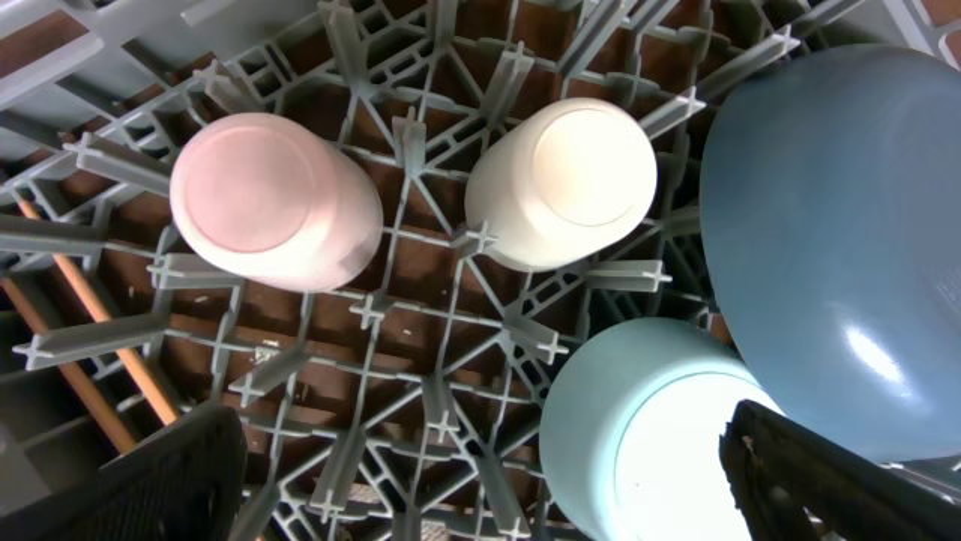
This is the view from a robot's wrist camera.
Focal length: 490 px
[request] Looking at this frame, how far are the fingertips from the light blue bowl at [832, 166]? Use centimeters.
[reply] About 18.1 cm.
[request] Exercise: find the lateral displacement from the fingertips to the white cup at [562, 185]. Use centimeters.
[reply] Right: 3.1 cm.
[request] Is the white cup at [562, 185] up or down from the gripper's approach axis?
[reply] Up.
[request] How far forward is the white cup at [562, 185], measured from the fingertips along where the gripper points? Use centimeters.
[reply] About 10.2 cm.
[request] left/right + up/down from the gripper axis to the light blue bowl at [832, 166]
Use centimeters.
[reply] Right: 13.7 cm, up: 3.0 cm.
